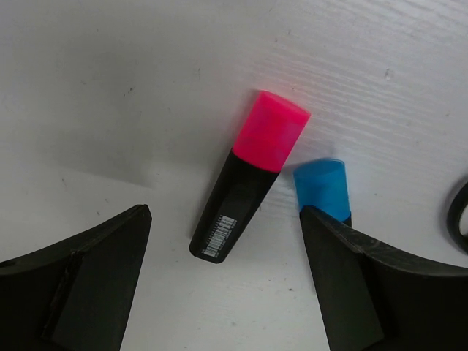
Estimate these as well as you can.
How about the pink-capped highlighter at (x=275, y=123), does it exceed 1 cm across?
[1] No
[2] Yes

[2] Yes

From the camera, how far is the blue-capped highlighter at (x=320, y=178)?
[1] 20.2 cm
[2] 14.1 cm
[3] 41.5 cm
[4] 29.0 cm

[2] 14.1 cm

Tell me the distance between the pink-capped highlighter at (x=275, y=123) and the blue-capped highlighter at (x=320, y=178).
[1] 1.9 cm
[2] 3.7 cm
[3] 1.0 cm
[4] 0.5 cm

[2] 3.7 cm

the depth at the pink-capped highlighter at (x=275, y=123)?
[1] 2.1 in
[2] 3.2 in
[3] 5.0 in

[3] 5.0 in

